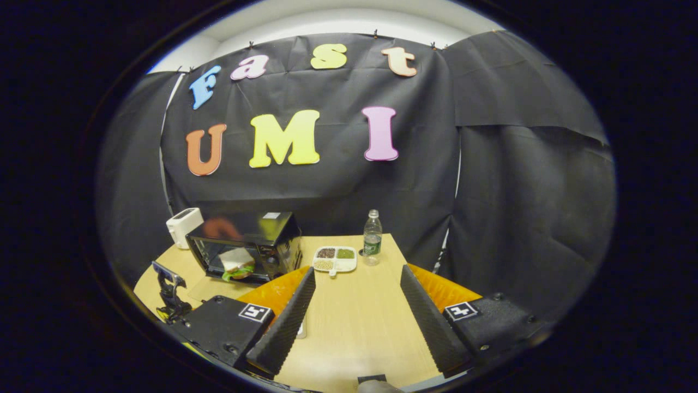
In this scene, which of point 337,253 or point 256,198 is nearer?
point 337,253

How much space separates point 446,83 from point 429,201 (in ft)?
2.510

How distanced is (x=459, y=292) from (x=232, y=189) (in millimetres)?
914

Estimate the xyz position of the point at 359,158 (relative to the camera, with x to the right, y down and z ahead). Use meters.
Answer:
(0.036, -0.206, 0.749)

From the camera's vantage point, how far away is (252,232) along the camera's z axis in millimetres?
418

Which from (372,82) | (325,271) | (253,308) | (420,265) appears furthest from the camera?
(420,265)

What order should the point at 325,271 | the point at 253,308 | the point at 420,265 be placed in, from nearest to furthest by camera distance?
1. the point at 253,308
2. the point at 325,271
3. the point at 420,265

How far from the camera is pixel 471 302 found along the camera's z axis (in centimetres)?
6.4

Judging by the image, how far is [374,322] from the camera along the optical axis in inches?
12.62

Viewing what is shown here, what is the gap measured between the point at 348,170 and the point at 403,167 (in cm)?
25.5

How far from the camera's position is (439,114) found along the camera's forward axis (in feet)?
2.311

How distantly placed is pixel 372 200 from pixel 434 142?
1.470ft

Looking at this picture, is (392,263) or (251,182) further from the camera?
(251,182)

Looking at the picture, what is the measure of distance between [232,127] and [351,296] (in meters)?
0.934

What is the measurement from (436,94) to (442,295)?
38.88 inches

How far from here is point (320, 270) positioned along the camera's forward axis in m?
0.529

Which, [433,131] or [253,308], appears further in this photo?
[433,131]

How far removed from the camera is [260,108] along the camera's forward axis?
25.99 inches

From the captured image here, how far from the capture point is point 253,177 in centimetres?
73.2

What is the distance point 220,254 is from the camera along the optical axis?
1.566 feet

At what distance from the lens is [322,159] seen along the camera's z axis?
74.6 cm

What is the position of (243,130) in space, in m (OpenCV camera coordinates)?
(-0.522, -0.382, 0.664)

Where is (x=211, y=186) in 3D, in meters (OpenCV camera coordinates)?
(-0.713, -0.079, 0.681)
